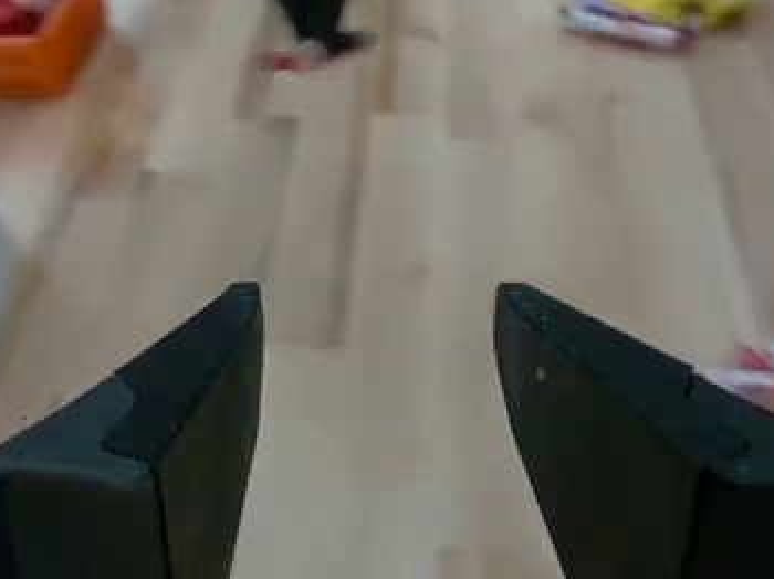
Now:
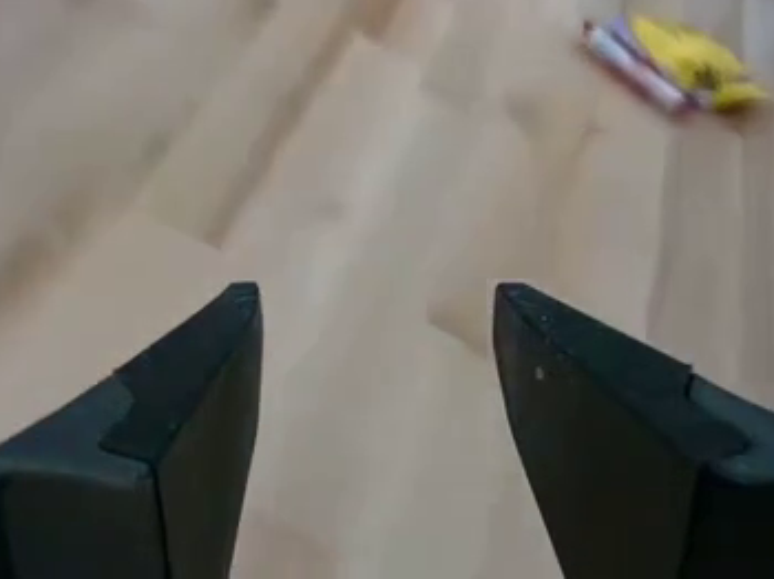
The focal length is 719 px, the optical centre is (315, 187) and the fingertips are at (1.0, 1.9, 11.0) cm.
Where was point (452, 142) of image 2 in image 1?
[492, 169]
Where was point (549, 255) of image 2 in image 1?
[618, 228]
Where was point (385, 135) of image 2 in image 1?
[434, 190]
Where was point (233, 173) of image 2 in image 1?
[324, 280]
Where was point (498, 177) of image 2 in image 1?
[546, 181]
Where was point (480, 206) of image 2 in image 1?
[541, 213]
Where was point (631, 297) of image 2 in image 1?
[710, 231]
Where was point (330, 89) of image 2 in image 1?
[372, 173]
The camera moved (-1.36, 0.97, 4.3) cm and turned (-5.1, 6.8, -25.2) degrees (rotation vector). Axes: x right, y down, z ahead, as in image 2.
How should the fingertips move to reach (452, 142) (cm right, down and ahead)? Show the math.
Same point in image 1: (492, 169)
Lens distortion: small
Corrected for the turn = (492, 169) rotated by (5.1, -6.8, 25.2) degrees = (411, 165)
Shift in x = 411 − 452 = -41 px
Pixels from centre = 411 − 315 = 96 px
Depth = (focal length × move right − pixels from centre × move ahead) / shift = (719 × (-1.36) − 96 × 4.3) / (-41) = (-977.84 − 412.8) / (-41) = -1390.64 / (-41) = 33.9 cm
Right of the camera = (x − centre x) × depth / focal length = (452 − 315) × 33.9 / 719 = 6.5 cm
Down from the camera = (y − centre y) × depth / focal length = (142 − 187) × 33.9 / 719 = -2.1 cm
Offset = (right, down, depth) − fingertips = (6.5, -2.1, 33.9) − (1.0, 1.9, 11.0) = (5.5, -4.0, 22.9) cm
Between the fingers? no
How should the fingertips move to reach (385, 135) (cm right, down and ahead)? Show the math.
Same point in image 1: (434, 190)
Lens distortion: small
Corrected for the turn = (434, 190) rotated by (5.1, -6.8, 25.2) degrees = (352, 160)
Shift in x = 352 − 385 = -33 px
Pixels from centre = 352 − 315 = 37 px
Depth = (focal length × move right − pixels from centre × move ahead) / shift = (719 × (-1.36) − 37 × 4.3) / (-33) = (-977.84 − 159.1) / (-33) = -1136.94 / (-33) = 34.5 cm
Right of the camera = (x − centre x) × depth / focal length = (385 − 315) × 34.5 / 719 = 3.4 cm
Down from the camera = (y − centre y) × depth / focal length = (135 − 187) × 34.5 / 719 = -2.5 cm
Offset = (right, down, depth) − fingertips = (3.4, -2.5, 34.5) − (1.0, 1.9, 11.0) = (2.4, -4.4, 23.5) cm
Between the fingers? no
